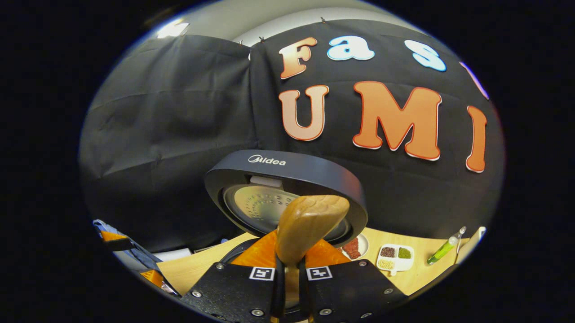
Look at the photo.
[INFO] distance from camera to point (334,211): 6.8 centimeters.
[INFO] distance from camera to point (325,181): 10.5 centimeters.
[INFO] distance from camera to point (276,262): 7.8 centimeters.
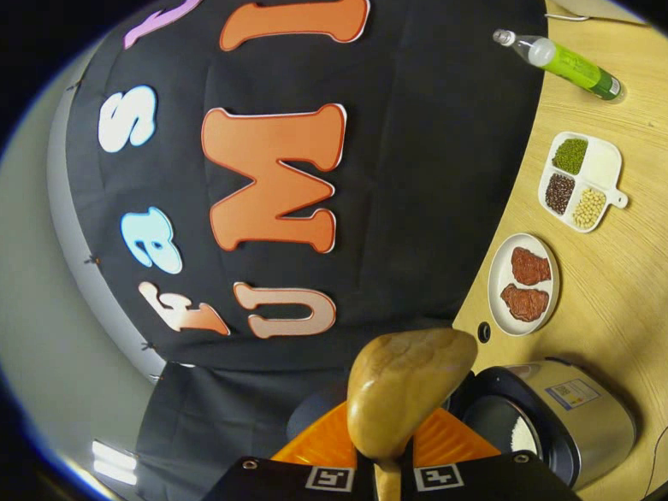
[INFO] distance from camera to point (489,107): 41.1 centimeters.
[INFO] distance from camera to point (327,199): 57.8 centimeters.
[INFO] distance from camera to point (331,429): 9.1 centimeters.
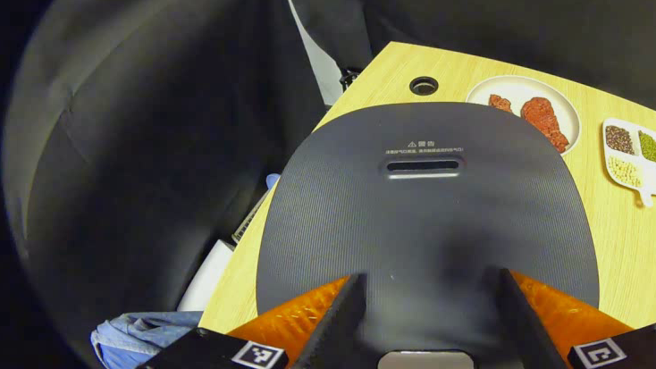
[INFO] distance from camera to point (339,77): 108.6 centimeters.
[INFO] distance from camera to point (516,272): 12.5 centimeters.
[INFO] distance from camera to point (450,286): 14.3 centimeters.
